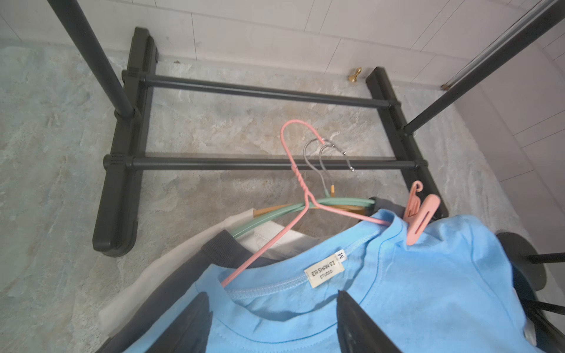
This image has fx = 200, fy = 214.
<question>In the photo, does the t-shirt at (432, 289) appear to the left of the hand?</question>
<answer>No</answer>
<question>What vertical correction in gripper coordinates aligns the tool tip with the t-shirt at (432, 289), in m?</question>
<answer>down by 0.093</answer>
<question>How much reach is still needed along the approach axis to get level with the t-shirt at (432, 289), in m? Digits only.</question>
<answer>0.073</answer>
